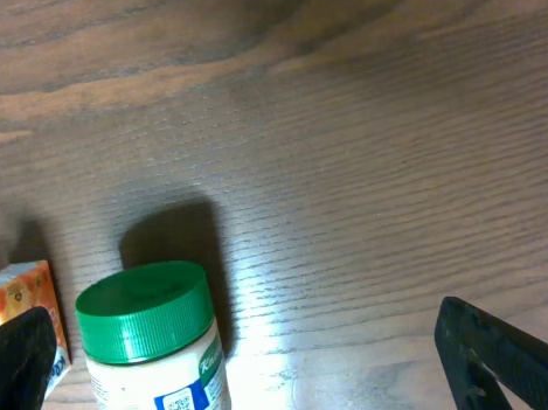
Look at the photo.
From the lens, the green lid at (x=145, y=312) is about 162 millimetres away.
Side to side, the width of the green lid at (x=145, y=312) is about 60 millimetres.
